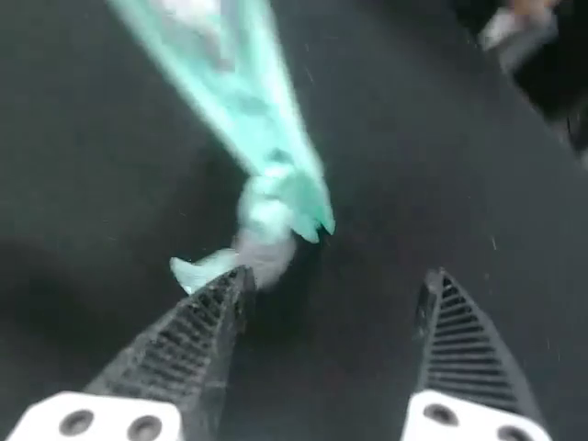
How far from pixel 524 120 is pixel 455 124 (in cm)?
7.9

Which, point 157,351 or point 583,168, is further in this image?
point 583,168

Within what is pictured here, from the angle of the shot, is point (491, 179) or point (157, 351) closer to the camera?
point (157, 351)

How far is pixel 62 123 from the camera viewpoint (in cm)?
28.5

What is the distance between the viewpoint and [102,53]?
310 mm

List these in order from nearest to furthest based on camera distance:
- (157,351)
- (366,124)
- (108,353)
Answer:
1. (157,351)
2. (108,353)
3. (366,124)

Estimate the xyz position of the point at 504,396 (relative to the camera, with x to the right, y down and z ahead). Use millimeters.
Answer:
(42, 36, 82)

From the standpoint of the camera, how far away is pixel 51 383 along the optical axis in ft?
0.756

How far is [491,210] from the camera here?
350 mm

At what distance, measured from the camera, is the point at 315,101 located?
1.138 ft

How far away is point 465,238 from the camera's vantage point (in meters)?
0.333

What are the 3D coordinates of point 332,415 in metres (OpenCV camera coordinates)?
(0.027, 0.125, 0.259)

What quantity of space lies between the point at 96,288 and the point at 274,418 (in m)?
0.132

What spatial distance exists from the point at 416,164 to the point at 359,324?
14.5 cm

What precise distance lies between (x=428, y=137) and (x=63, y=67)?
0.291 metres

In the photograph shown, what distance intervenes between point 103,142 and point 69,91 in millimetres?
46

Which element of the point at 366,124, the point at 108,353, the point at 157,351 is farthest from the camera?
the point at 366,124

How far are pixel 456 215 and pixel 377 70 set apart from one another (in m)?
0.148

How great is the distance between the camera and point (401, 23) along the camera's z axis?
1.348ft

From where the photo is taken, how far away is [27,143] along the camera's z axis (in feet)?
0.904

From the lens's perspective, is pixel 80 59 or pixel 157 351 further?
pixel 80 59

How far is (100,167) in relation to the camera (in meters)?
0.280

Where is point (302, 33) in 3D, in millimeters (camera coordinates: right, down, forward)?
(12, -160, 372)
